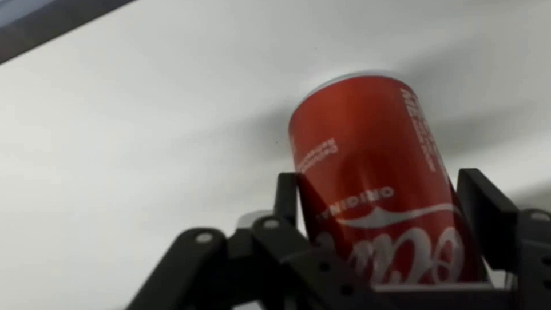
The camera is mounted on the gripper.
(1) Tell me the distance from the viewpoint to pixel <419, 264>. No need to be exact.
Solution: 12 centimeters
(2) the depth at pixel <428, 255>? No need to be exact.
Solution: 12 centimeters
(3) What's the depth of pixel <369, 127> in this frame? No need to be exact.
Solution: 14 centimeters
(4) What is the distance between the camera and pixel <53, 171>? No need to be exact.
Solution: 18 centimeters
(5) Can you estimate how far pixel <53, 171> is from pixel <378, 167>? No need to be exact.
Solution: 14 centimeters
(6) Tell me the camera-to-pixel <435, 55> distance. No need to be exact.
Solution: 15 centimeters
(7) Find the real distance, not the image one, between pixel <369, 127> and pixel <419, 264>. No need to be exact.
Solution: 5 centimeters
